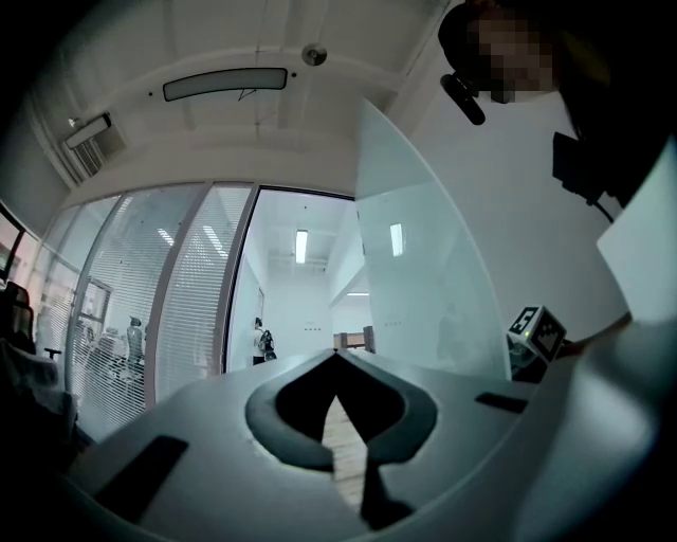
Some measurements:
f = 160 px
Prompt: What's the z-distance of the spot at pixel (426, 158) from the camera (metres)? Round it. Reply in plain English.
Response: The spot at pixel (426, 158) lies at roughly 0.9 m from the camera.

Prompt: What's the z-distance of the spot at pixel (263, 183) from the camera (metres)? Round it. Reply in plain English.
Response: The spot at pixel (263, 183) lies at roughly 1.2 m from the camera.

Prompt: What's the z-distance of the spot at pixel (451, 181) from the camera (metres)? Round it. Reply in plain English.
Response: The spot at pixel (451, 181) lies at roughly 0.7 m from the camera.

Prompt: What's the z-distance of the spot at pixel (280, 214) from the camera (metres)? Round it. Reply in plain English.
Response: The spot at pixel (280, 214) lies at roughly 3.2 m from the camera.

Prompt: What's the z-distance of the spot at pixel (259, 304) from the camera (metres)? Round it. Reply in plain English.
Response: The spot at pixel (259, 304) lies at roughly 3.6 m from the camera.

